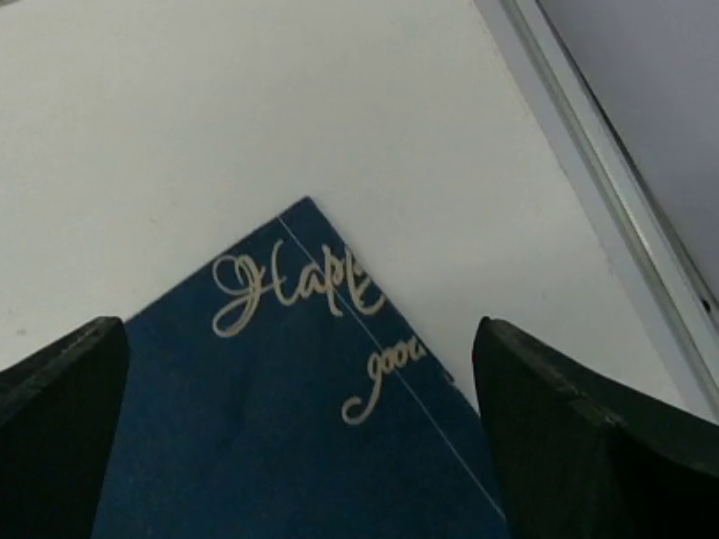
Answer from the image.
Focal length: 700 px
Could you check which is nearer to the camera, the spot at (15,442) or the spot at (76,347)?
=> Pretty sure it's the spot at (15,442).
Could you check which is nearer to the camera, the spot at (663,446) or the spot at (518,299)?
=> Pretty sure it's the spot at (663,446).
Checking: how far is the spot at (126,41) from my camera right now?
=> About 340mm from the camera.
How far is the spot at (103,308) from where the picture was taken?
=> Roughly 314mm.
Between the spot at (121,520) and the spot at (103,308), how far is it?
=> They're about 93mm apart.
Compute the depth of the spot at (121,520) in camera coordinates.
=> 297mm.
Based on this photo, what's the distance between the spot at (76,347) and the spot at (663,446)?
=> They're about 91mm apart.
